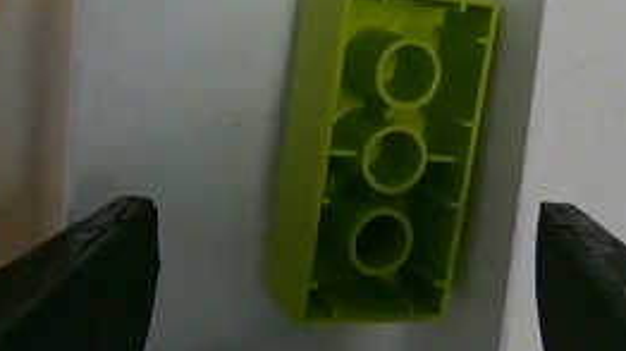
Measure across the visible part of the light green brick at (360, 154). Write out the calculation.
True size ~ 3.6 cm
Opposite edges: (285, 142), (471, 172)
Size in the image = sqrt((471 - 285)**2 + (172 - 142)**2) = 188 px
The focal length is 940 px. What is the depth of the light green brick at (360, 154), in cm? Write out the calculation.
Depth = focal length * true size / size in the image = 940 * 3.6 / 188 = 18.0 cm
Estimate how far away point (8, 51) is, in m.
0.162
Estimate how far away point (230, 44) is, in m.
0.180
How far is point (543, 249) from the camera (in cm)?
13.9
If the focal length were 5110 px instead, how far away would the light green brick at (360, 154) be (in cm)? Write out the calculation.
Depth = focal length * true size / size in the image = 5110 * 3.6 / 188 = 97.9 cm
